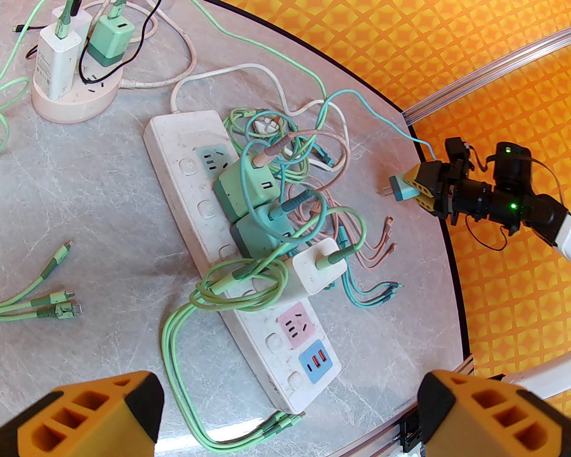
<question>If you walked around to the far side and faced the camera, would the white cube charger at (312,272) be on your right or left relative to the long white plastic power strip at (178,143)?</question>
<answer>left</answer>
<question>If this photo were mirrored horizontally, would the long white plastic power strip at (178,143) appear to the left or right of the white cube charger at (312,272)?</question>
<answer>right</answer>
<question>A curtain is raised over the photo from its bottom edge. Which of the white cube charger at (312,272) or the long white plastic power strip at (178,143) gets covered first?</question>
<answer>the white cube charger</answer>
